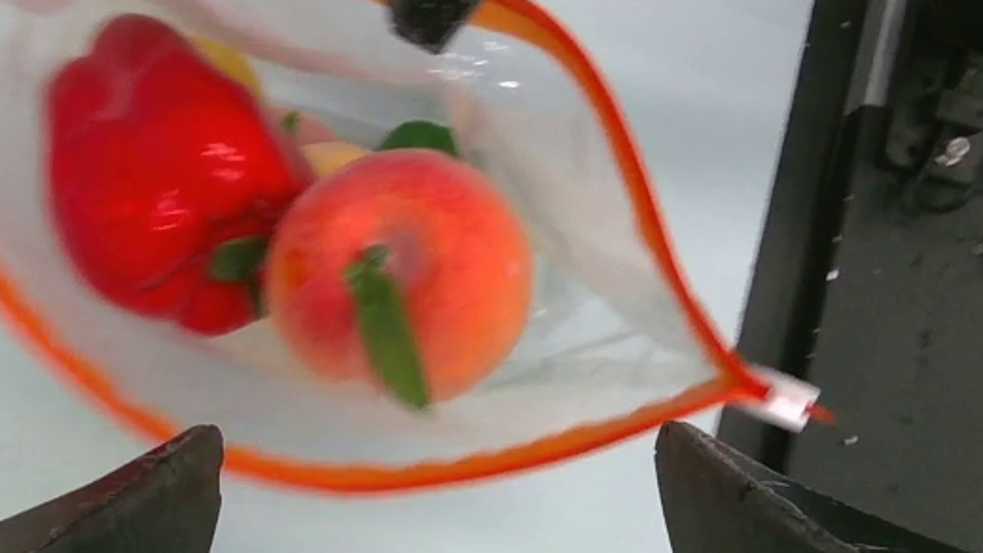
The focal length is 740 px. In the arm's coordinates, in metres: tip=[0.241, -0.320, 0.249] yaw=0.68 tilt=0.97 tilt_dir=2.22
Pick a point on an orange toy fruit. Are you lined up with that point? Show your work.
Orange toy fruit: pixel (396, 266)
Spot straight below the gripper: (425, 430)
Offset right in the image: about -0.010 m
Offset up in the image: about 0.044 m
Image right, in the arm's axes = (cos(yaw), sin(yaw)) = (cos(0.68), sin(0.68)) = (0.778, 0.629)
Image up, in the arm's axes = (-sin(yaw), cos(yaw)) = (-0.629, 0.778)
Move = offset right * image right + offset up * image up = -0.010 * (0.778, 0.629) + 0.044 * (-0.629, 0.778) = (-0.035, 0.028) m
Target = tip + move = (0.241, -0.320) + (-0.035, 0.028) = (0.206, -0.292) m
Length of the move = sqrt((-0.035)^2 + 0.028^2) = 0.045 m
Lined up (within 0.02 m)? 0.045 >= 0.02, so no
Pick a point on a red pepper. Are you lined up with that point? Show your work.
Red pepper: pixel (173, 171)
Spot straight below the gripper: (425, 430)
Offset right in the image: about -0.073 m
Offset up in the image: about 0.074 m
Image right, in the arm's axes = (cos(yaw), sin(yaw)) = (cos(0.68), sin(0.68)) = (0.778, 0.629)
Image up, in the arm's axes = (-sin(yaw), cos(yaw)) = (-0.629, 0.778)
Move = offset right * image right + offset up * image up = -0.073 * (0.778, 0.629) + 0.074 * (-0.629, 0.778) = (-0.103, 0.012) m
Target = tip + move = (0.241, -0.320) + (-0.103, 0.012) = (0.138, -0.308) m
Length of the move = sqrt((-0.103)^2 + 0.012^2) = 0.104 m
Lined up (within 0.02 m)? 0.104 >= 0.02, so no
